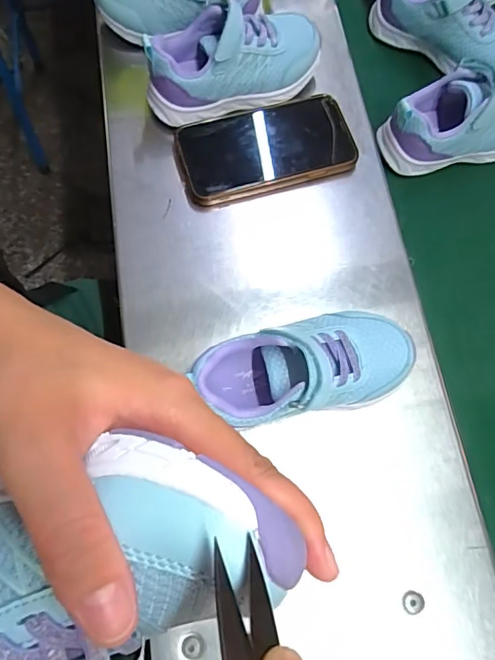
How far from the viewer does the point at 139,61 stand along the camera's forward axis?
0.458m

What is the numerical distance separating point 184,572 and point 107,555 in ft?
0.071

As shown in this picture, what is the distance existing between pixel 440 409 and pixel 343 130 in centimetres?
25.2

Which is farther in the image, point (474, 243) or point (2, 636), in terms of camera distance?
point (474, 243)

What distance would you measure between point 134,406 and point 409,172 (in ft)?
1.251

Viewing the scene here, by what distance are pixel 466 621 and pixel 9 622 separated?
1.018 ft

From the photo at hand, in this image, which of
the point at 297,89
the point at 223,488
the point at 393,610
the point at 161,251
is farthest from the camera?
the point at 297,89

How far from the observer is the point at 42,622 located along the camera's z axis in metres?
0.143

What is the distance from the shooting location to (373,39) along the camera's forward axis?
50.0cm

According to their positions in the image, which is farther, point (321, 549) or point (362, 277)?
point (362, 277)

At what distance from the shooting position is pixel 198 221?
405mm

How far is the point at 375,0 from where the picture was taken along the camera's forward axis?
1.628 feet

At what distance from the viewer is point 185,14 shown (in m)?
0.414

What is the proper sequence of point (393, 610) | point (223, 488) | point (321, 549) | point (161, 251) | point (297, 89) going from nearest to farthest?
point (223, 488), point (321, 549), point (393, 610), point (161, 251), point (297, 89)

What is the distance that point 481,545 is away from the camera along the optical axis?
348 millimetres

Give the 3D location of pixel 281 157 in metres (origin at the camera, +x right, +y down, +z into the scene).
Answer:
(0.030, -0.152, 0.408)

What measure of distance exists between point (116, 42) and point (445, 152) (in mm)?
331

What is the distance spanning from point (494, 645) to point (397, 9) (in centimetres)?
54.3

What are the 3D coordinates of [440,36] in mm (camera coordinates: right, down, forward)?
(190, -288, 451)

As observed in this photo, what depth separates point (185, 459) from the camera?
0.143 meters

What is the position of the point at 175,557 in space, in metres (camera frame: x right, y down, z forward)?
(-0.020, 0.062, 0.136)

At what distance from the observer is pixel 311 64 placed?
0.418 meters

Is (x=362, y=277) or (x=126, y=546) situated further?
(x=362, y=277)
